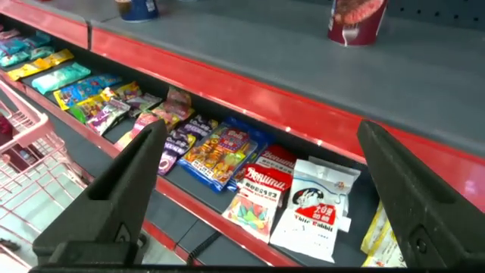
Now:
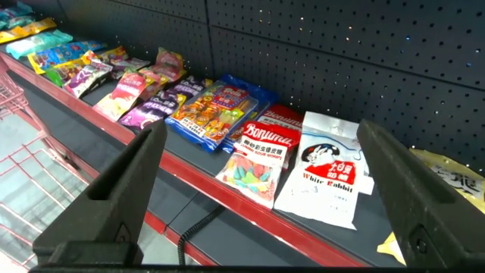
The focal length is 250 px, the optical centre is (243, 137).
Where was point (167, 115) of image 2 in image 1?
[180, 156]
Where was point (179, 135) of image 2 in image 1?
[191, 175]
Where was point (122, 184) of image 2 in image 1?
on the gripper
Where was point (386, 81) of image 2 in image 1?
hidden
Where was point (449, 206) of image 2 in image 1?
on the gripper
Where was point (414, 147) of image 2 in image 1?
hidden
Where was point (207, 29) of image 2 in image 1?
hidden
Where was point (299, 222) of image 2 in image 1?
[290, 255]
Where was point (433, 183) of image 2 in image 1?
on the gripper
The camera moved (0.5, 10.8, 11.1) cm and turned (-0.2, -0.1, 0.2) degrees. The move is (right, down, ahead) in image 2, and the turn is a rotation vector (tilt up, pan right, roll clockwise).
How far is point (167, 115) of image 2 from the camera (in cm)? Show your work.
In image 1: (180, 156)
Lens distortion: small
Without the rotation = (180, 156) rotated by (0.2, 0.1, -0.2) degrees = (181, 155)
Parallax in y = 155 − 115 = 40 px
Pixels from centre = 155 − 137 = 18 px
Depth = (focal length × move down − pixels from centre × move ahead) / parallax = (250 × 10.8 − 18 × 11.1) / 40 = (2700 − 199.8) / 40 = 2500.2 / 40 = 62.5 cm
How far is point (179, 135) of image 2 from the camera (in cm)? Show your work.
In image 1: (191, 175)
Lens distortion: small
Without the rotation = (191, 175) rotated by (0.2, 0.1, -0.2) degrees = (192, 174)
Parallax in y = 174 − 135 = 39 px
Pixels from centre = 174 − 137 = 37 px
Depth = (focal length × move down − pixels from centre × move ahead) / parallax = (250 × 10.8 − 37 × 11.1) / 39 = (2700 − 410.7) / 39 = 2289.3 / 39 = 58.7 cm
